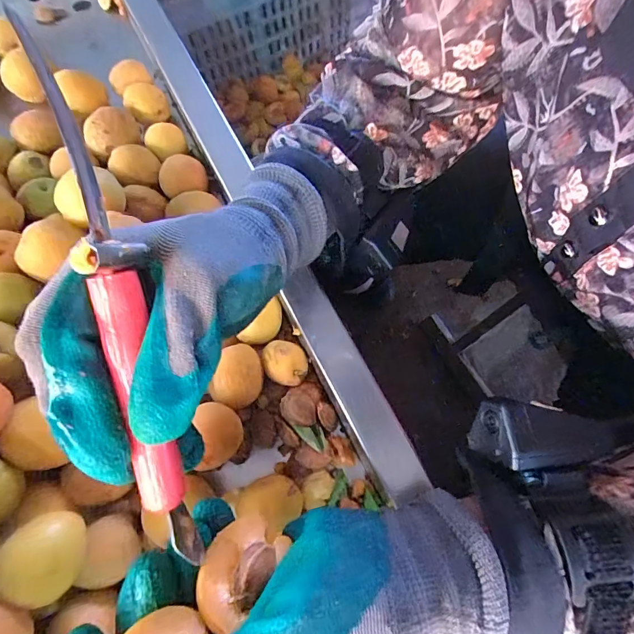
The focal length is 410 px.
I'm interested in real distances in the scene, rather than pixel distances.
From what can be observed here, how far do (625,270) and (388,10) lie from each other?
0.704 feet

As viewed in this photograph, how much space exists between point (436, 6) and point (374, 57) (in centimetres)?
5.4

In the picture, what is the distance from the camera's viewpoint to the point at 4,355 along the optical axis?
0.848 ft

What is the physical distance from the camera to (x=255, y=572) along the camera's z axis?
17.9 centimetres

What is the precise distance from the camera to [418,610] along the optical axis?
0.151 m

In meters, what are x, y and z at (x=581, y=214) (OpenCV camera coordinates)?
(0.144, -0.056, 0.217)

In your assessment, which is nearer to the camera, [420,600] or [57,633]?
[420,600]

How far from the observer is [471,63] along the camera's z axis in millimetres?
244

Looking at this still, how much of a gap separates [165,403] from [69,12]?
50.2 centimetres

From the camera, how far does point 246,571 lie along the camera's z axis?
0.585ft

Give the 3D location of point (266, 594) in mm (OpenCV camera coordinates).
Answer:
(-19, 105, 164)

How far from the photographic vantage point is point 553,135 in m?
0.213

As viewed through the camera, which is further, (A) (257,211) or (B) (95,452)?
(A) (257,211)

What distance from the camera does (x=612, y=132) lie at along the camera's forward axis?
0.601 ft

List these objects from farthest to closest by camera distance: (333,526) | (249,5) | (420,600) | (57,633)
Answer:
(249,5), (57,633), (333,526), (420,600)

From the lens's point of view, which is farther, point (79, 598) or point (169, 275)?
point (79, 598)

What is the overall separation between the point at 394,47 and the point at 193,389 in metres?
0.245

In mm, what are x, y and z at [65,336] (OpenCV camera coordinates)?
(-85, 6, 144)

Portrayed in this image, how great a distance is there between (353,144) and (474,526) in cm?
22.1

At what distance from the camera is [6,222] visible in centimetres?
30.5

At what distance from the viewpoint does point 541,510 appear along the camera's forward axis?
189 millimetres

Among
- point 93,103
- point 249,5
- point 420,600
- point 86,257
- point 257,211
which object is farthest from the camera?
point 249,5

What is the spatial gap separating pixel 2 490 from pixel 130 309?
0.170 m
